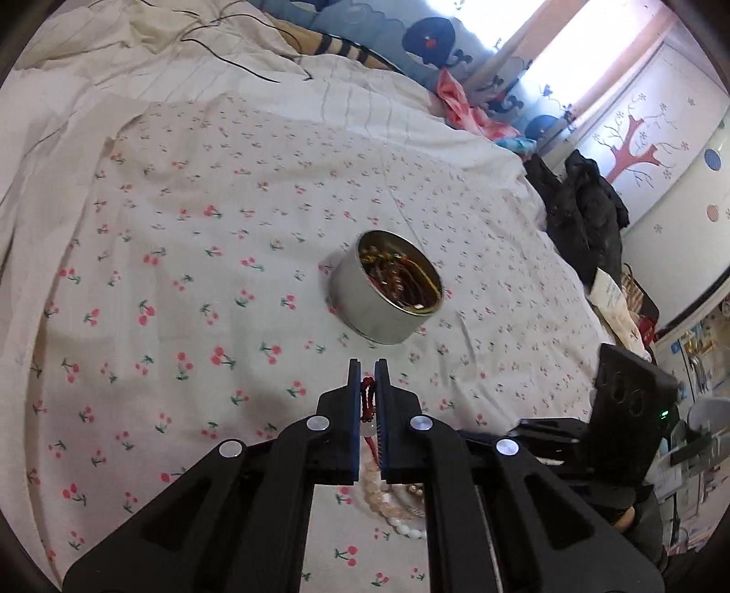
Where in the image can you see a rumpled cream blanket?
(114, 69)

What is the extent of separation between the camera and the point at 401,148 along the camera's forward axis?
489 mm

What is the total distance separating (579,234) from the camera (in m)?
0.689

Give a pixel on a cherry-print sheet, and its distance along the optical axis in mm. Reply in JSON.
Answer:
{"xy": [183, 297], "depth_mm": 161}

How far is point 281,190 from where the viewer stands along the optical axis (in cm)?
28.4

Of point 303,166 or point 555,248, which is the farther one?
point 555,248

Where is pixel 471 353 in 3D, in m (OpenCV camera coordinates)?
(0.117, 0.061, 0.286)

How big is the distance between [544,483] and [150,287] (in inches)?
8.83

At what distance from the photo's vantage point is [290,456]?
0.064 meters

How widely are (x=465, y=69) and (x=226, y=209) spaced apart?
1.142m

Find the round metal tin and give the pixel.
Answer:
(386, 292)

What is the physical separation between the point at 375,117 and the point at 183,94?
40.5 centimetres

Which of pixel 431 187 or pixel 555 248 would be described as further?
pixel 555 248

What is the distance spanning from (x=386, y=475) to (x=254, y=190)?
28.0 centimetres

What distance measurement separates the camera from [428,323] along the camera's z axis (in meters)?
0.287

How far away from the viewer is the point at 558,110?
0.888 metres

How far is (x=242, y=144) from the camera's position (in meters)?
0.287

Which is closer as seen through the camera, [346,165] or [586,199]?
[346,165]

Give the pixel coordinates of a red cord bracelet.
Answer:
(366, 402)

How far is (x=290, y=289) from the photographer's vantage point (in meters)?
0.216

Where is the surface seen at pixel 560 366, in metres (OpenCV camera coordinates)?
(0.325, 0.114, 0.370)
